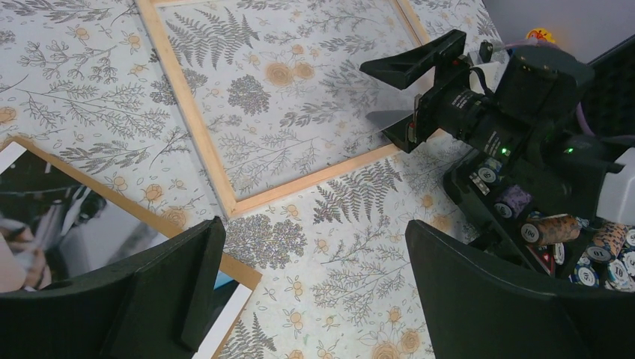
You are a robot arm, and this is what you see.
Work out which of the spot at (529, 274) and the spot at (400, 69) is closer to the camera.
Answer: the spot at (529, 274)
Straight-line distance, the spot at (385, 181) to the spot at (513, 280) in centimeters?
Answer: 40.3 cm
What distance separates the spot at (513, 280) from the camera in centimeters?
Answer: 7.5 cm
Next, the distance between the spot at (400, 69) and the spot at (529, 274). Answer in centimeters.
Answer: 34.9 cm
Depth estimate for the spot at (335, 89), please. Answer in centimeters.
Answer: 49.4 cm
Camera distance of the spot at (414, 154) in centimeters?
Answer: 50.5 cm
